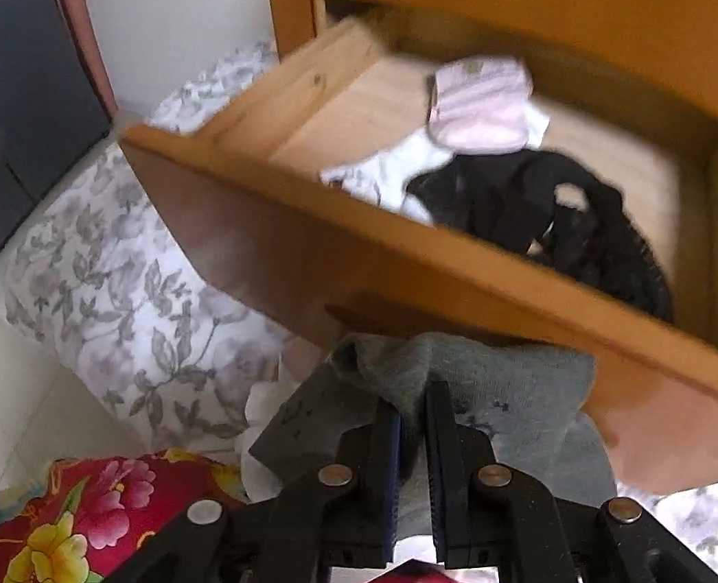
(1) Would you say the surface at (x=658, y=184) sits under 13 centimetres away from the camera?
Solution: no
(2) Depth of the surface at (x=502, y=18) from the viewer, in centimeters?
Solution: 21.9 centimetres
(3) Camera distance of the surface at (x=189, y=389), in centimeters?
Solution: 39.5 centimetres
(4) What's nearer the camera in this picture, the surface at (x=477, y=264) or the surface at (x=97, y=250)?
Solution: the surface at (x=477, y=264)
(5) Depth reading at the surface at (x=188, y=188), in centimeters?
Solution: 19.3 centimetres
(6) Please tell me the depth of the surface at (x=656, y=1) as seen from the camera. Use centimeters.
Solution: 15.0 centimetres
